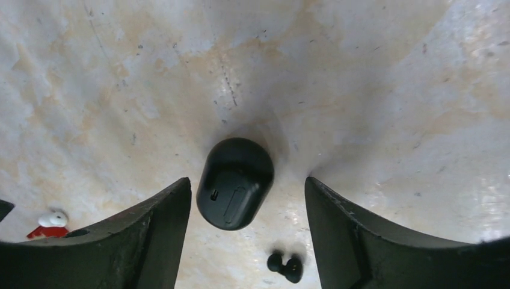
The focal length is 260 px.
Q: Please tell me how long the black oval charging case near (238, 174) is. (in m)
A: ~0.052 metres.
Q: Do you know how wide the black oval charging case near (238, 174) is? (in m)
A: ~0.035 metres.
